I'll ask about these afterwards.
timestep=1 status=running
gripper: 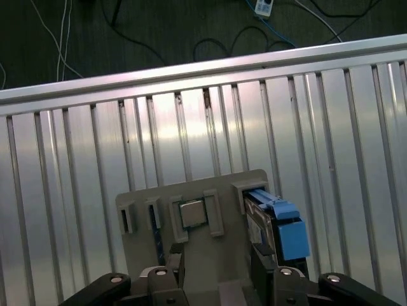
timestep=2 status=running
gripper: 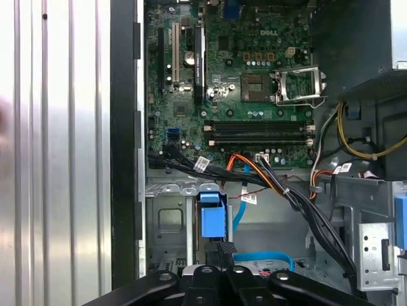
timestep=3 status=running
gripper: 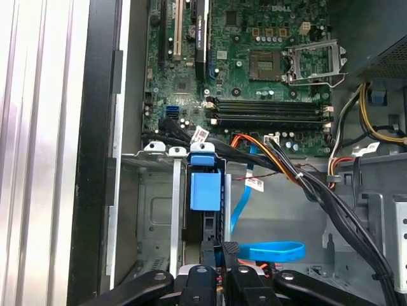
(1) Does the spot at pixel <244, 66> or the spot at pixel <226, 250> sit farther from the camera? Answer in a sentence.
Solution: In this photo, of the spot at pixel <244, 66> and the spot at pixel <226, 250>, the more distant one is the spot at pixel <244, 66>.
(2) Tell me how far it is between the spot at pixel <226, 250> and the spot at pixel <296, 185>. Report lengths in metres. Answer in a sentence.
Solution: Taking depth into account, the spot at pixel <226, 250> and the spot at pixel <296, 185> are 0.224 meters apart.
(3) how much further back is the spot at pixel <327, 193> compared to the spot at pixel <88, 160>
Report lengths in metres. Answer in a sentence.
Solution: The additional distance from the camera to the spot at pixel <327, 193>, beyond the spot at pixel <88, 160>, is 0.084 meters.
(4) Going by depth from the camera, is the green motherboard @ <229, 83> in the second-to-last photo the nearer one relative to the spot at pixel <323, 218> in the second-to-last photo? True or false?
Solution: False
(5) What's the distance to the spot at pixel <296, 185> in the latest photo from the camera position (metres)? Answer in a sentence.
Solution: The spot at pixel <296, 185> in the latest photo appears at a camera distance of 0.338 meters.
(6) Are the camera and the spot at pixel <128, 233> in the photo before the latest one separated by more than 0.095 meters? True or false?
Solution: True
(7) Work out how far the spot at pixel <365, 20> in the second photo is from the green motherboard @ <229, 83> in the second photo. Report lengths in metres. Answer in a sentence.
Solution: The distance separating the spot at pixel <365, 20> in the second photo and the green motherboard @ <229, 83> in the second photo is roughly 0.175 meters.
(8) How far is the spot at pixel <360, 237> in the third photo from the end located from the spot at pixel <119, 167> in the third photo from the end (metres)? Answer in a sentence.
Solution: The spot at pixel <360, 237> in the third photo from the end and the spot at pixel <119, 167> in the third photo from the end are 0.348 meters apart.
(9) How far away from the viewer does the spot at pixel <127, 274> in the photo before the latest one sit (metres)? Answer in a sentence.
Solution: The spot at pixel <127, 274> in the photo before the latest one sits 0.203 meters from the camera.
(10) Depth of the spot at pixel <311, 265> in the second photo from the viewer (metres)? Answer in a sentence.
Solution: The distance between the lens and the spot at pixel <311, 265> in the second photo is 0.376 meters.
